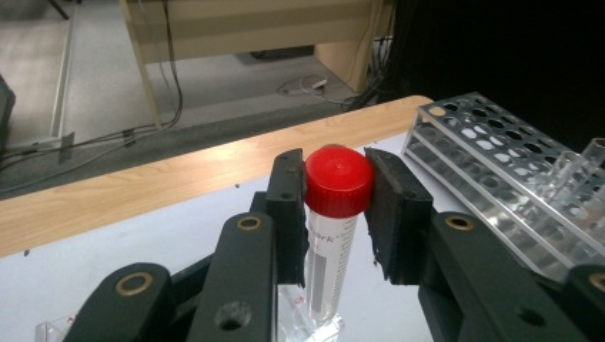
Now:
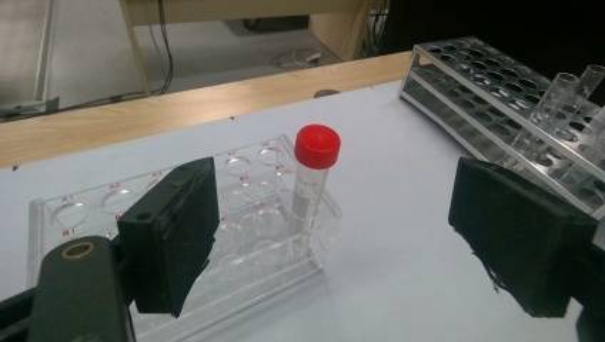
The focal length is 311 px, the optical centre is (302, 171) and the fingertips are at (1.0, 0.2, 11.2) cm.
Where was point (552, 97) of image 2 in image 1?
[557, 173]
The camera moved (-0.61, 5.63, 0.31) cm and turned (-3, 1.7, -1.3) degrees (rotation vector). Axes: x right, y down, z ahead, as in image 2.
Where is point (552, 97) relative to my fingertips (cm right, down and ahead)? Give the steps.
In image 1: (557, 173)
Lens distortion: small
Without the rotation = (557, 173) rotated by (3, -1.7, 1.3) degrees = (542, 162)
Parallax in y = 162 - 97 = 65 px
Pixels from centre = 162 - 171 = -9 px
Depth = (focal length × move down - pixels from centre × move ahead) / parallax = (311 × 5.63 - (-9) × 0.31) / 65 = (1750.93 - (-2.79)) / 65 = 1753.72 / 65 = 27.0 cm
Right of the camera ≈ 22.1 cm
Down from the camera ≈ -6.5 cm
Offset = (right, down, depth) - fingertips = (22.1, -6.5, 27.0) - (1.0, 0.2, 11.2) = (21.1, -6.7, 15.8) cm
Between the fingers? no
